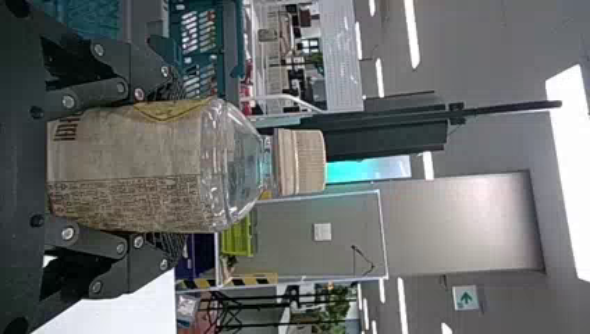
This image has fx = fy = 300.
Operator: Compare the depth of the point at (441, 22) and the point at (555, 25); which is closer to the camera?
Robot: The point at (555, 25).
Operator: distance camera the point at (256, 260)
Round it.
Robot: 230 centimetres.
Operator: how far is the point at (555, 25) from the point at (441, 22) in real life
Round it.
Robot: 192 centimetres.
